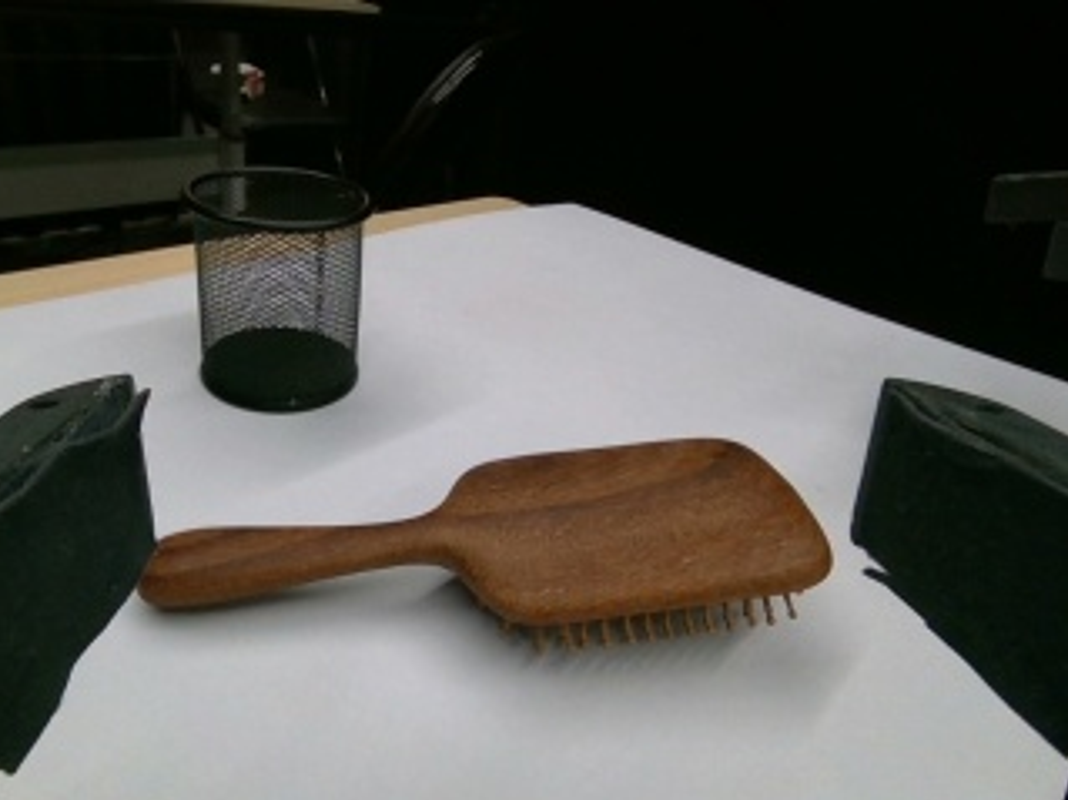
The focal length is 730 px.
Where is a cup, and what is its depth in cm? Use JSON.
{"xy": [296, 282], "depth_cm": 32.5}
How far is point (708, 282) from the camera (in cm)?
59.9
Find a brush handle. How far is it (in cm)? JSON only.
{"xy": [215, 564], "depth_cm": 24.0}
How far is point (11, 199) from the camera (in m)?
1.547
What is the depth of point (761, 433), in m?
0.400
